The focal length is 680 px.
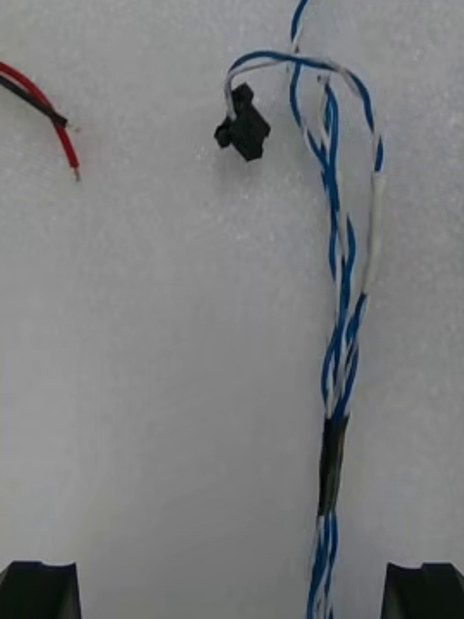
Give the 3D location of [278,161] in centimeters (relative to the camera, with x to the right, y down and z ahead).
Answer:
(0.9, -3.0, 13.4)

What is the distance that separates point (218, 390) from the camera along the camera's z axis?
144 mm

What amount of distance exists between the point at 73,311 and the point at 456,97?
3.51 inches

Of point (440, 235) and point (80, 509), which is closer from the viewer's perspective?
point (440, 235)

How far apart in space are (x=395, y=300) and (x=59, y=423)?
0.252 feet

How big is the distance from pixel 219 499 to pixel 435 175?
8.0cm

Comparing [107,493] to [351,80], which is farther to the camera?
[107,493]

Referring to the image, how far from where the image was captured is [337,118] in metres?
0.131

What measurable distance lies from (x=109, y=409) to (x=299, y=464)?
0.042 metres

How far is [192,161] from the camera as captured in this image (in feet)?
0.450

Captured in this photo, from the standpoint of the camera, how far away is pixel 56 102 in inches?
5.54

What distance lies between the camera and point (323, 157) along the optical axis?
132 millimetres

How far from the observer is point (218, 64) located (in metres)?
0.133

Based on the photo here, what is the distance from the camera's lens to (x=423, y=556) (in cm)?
14.1

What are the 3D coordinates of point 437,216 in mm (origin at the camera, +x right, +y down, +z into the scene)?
(40, -18, 130)

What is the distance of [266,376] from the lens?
141 mm

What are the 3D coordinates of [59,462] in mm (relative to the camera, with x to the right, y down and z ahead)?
(-38, 34, 153)

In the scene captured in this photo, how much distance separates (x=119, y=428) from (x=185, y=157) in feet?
0.195

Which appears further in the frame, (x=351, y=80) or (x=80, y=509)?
(x=80, y=509)

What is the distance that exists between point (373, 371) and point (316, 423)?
0.016 metres

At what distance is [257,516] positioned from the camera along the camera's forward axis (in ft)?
0.480
